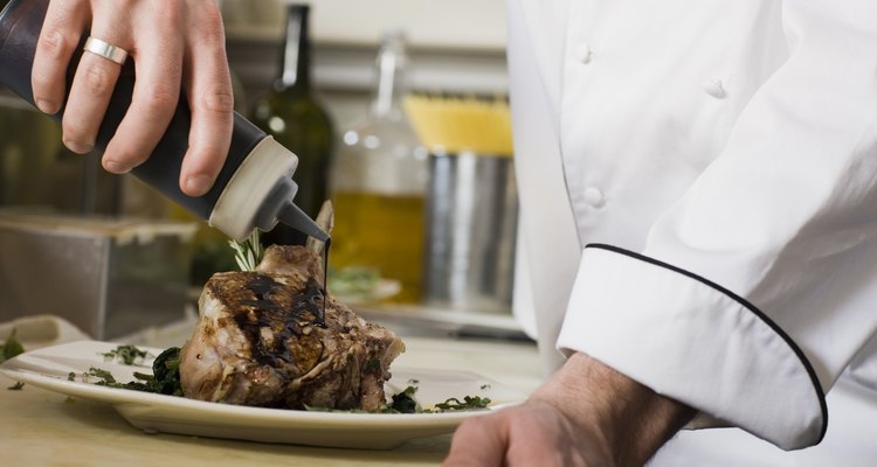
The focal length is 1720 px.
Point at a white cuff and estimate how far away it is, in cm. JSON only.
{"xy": [693, 344], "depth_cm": 85.9}
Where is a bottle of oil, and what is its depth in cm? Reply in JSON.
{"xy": [381, 183], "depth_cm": 205.3}
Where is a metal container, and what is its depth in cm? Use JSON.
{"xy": [470, 232], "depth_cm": 184.3}
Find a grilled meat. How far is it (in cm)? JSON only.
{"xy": [285, 341], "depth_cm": 91.3}
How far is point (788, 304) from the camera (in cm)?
89.5
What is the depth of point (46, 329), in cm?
123.8
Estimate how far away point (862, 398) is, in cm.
105.3
